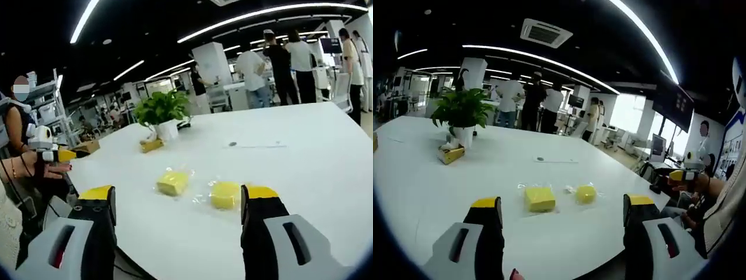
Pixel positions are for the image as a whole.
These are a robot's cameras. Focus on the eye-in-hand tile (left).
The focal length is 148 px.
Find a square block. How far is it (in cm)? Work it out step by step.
Location: (174, 182)
Edges: (157, 181), (188, 185)
Span in pixels = √((188 - 157)² + (185 - 181)²) = 31 px
Real span ≈ 10.0 cm
Depth = focal length × real span / span in pixels = 148 × 10.0 / 31 = 47.7 cm
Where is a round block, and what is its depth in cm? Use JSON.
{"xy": [225, 195], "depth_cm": 32.3}
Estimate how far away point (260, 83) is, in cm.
226.7
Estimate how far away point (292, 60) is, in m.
1.680
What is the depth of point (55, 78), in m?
1.600
